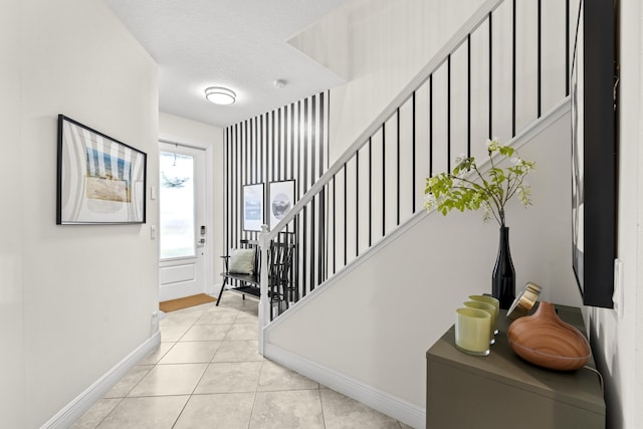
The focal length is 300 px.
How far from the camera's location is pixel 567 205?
4.32 ft

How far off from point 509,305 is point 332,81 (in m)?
2.82

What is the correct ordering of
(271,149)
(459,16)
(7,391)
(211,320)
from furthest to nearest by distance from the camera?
1. (271,149)
2. (211,320)
3. (459,16)
4. (7,391)

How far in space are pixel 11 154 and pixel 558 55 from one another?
3241 mm

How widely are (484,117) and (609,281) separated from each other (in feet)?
6.46

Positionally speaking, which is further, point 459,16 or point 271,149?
point 271,149

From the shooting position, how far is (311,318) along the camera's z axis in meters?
2.29

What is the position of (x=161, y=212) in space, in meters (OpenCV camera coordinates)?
(-2.29, -0.03, 4.23)

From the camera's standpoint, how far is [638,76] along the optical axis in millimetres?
521

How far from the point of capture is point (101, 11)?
2.03 m

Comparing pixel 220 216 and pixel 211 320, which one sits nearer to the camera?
pixel 211 320

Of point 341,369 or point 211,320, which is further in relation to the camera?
point 211,320

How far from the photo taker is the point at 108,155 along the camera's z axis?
2.12 m

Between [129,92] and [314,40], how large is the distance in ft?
5.57

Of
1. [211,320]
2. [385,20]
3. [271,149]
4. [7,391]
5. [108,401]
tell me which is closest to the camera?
[7,391]

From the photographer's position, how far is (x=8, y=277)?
1.42m

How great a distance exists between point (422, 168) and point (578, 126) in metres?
1.75

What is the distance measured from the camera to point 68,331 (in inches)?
71.3

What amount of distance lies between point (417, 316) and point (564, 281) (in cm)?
72

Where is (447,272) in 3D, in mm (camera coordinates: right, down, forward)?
(689, 318, 1613)

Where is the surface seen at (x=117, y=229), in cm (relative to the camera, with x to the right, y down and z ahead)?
(-158, 12, 228)

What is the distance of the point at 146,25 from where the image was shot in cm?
228

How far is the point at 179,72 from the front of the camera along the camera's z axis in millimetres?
3008
